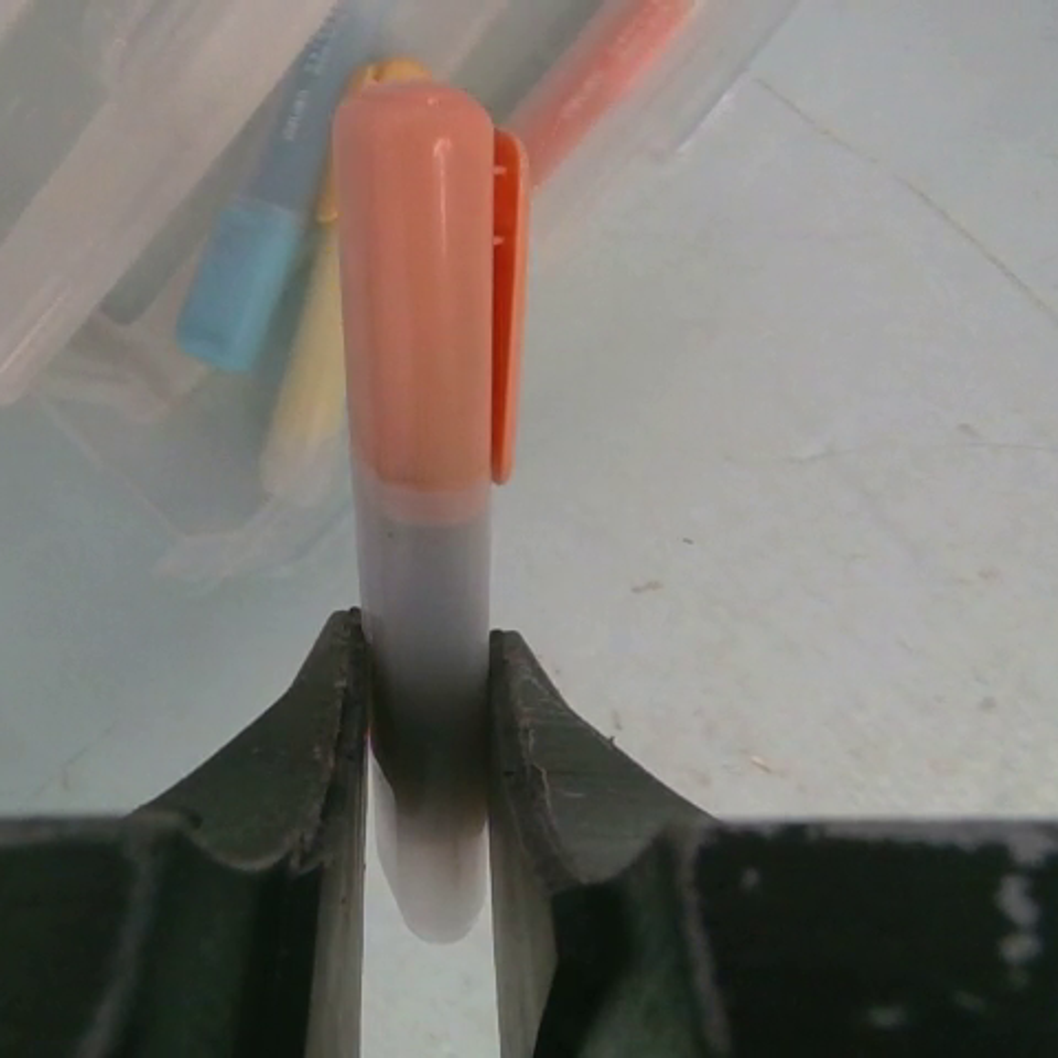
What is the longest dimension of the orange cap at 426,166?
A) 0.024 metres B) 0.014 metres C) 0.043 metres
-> C) 0.043 metres
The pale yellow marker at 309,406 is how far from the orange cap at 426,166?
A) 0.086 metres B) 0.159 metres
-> B) 0.159 metres
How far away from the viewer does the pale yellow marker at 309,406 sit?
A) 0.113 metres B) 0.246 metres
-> B) 0.246 metres
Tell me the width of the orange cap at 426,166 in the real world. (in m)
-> 0.020 metres
